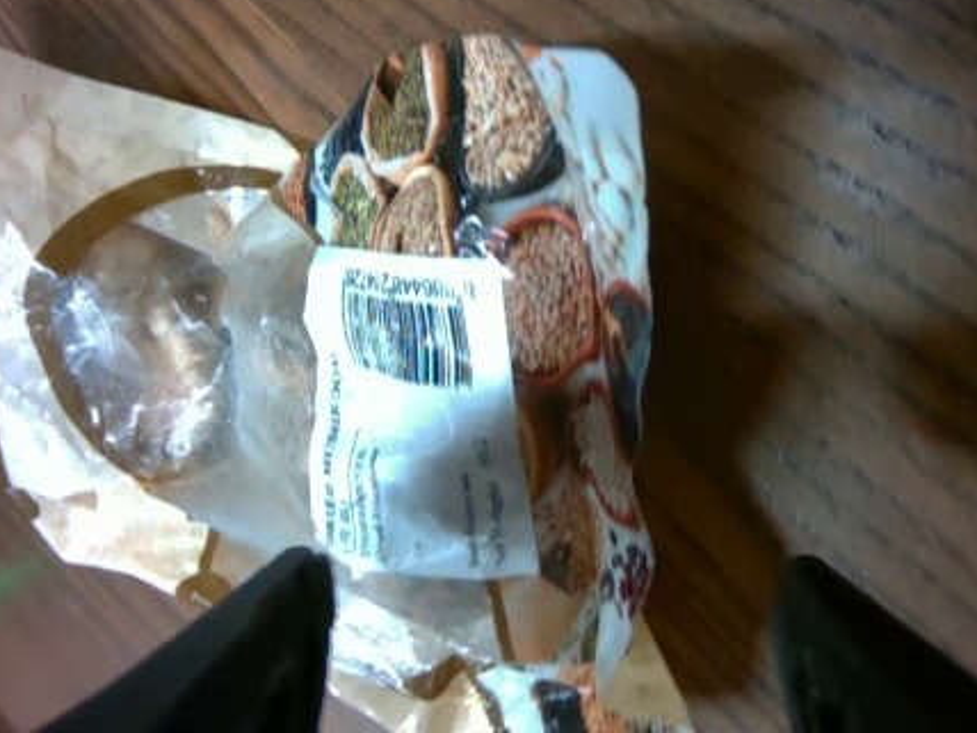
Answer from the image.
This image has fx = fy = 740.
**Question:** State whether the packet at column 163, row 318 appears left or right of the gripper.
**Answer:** Left

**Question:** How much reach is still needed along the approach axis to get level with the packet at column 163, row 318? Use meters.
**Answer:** 0.058 m

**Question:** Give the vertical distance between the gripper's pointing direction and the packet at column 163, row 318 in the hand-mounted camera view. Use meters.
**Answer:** Up: 0.011 m

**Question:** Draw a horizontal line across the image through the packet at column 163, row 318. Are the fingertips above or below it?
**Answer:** Below

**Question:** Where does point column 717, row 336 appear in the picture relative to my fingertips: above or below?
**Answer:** Above

